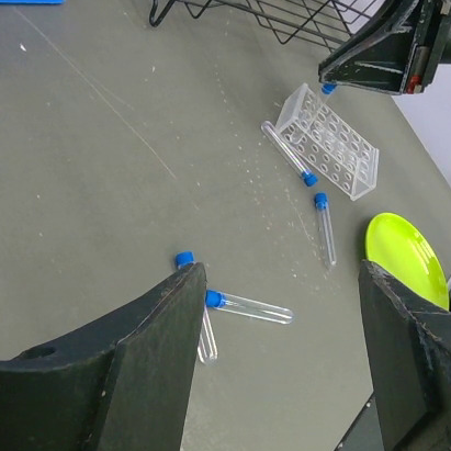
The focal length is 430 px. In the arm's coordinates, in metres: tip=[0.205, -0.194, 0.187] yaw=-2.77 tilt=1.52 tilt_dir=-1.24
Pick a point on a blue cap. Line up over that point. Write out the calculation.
Blue cap: at (214, 299)
Going straight down, the gripper lands at: (107, 382)
Error right in the picture ≈ 0.062 m
Error up in the picture ≈ 0.071 m
Picture right, in the arm's axes = (cos(yaw), sin(yaw)) = (cos(-2.77), sin(-2.77)) = (-0.932, -0.363)
Picture up, in the arm's axes = (-sin(yaw), cos(yaw)) = (0.363, -0.932)
Move = error right × picture right + error up × picture up = 0.062 × (-0.932, -0.363) + 0.071 × (0.363, -0.932) = (-0.032, -0.089) m
Target = tip + move = (0.205, -0.194) + (-0.032, -0.089) = (0.173, -0.283) m
Length of the move = √((-0.032)² + (-0.089)²) = 0.095 m
Already lined up (within 0.02 m)? 0.095 ≥ 0.02, so no
